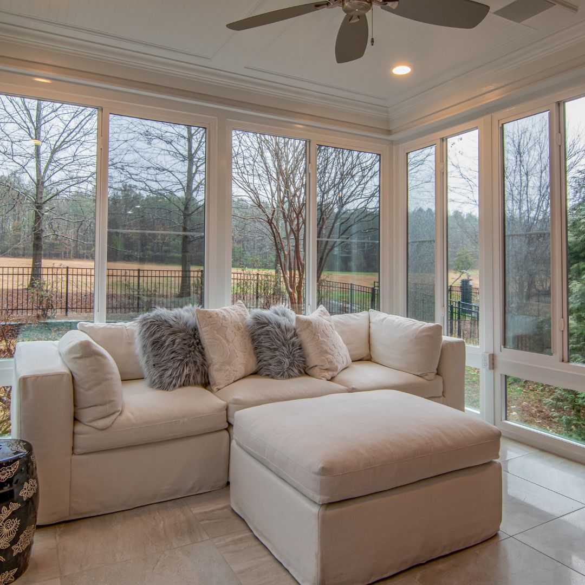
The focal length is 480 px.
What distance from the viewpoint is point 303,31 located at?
289cm

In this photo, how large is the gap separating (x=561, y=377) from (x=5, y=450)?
123 inches

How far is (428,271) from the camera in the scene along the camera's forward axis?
4.21 meters

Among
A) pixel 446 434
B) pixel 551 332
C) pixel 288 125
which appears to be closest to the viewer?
pixel 446 434

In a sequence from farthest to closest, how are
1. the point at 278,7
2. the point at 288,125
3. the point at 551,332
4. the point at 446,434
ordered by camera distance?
1. the point at 288,125
2. the point at 551,332
3. the point at 278,7
4. the point at 446,434

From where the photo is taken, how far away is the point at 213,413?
2588 millimetres

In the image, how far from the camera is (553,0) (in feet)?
8.25

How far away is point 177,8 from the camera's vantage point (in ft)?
8.66

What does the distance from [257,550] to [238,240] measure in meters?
2.36

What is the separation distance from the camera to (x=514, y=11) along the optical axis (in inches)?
99.3

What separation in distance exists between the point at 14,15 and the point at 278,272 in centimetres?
239

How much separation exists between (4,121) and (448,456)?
319 cm

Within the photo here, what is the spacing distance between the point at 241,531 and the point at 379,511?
723mm

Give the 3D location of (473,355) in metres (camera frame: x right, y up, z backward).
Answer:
(1.41, -0.49, -3.71)

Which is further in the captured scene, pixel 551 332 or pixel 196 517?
pixel 551 332

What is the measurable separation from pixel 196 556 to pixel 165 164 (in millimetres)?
2619

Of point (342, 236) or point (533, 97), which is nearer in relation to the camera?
point (533, 97)

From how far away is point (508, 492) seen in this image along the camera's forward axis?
2.57 metres

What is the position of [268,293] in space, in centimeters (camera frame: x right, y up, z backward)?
(-20, -1, -394)

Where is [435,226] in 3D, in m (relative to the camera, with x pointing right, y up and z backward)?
(1.24, 0.57, -4.11)

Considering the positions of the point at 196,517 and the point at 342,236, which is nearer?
the point at 196,517

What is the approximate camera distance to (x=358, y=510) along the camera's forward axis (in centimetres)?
175

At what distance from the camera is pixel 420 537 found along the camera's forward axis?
188cm
